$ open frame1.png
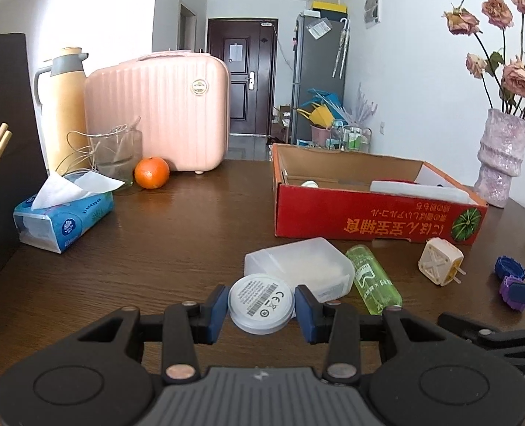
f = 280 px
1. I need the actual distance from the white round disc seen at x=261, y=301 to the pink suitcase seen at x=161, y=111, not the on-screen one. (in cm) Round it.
46 cm
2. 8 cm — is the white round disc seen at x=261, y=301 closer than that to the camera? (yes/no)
no
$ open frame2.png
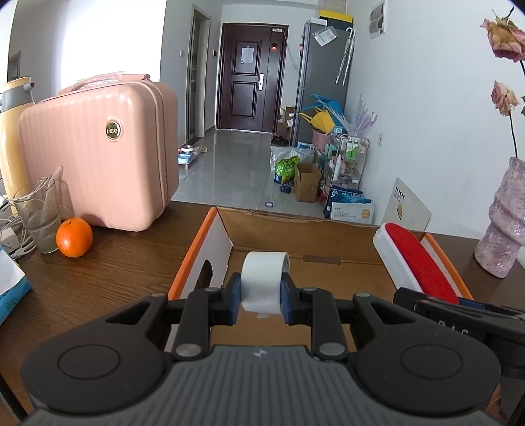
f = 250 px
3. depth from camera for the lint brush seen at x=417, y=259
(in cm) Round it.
19 cm
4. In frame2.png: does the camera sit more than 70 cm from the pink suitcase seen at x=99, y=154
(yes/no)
no
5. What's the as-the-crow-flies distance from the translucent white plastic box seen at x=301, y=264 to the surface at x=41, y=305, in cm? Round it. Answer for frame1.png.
27 cm
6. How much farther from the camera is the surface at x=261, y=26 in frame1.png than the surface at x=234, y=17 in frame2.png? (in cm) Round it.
63 cm
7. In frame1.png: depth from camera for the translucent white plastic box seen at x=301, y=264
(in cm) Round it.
23 cm
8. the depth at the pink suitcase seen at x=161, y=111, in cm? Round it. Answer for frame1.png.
48 cm
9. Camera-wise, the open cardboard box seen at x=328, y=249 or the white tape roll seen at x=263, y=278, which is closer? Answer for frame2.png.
the white tape roll
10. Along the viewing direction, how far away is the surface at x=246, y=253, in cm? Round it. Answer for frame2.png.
36 cm
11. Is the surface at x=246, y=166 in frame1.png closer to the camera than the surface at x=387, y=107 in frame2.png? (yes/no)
yes
